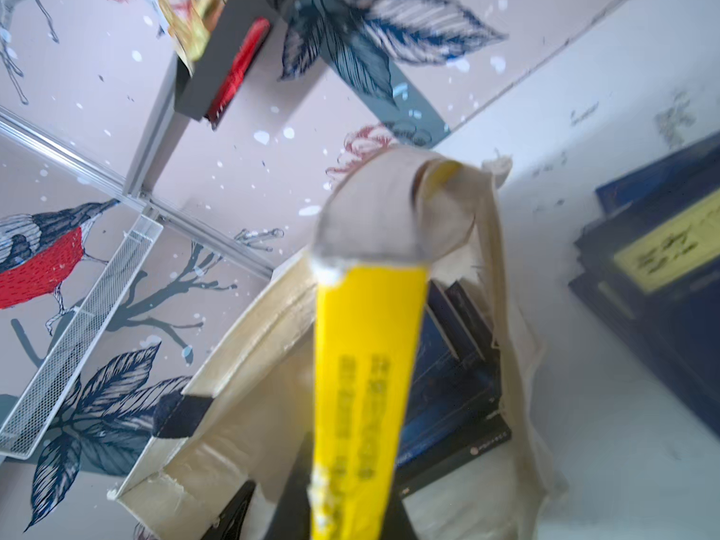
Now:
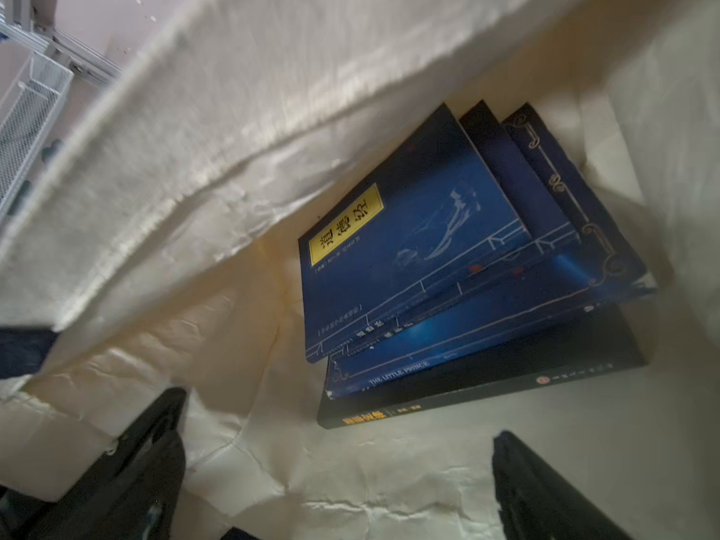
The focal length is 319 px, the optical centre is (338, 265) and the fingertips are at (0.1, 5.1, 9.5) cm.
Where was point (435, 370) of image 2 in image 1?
[417, 459]
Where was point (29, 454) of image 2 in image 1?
[174, 522]
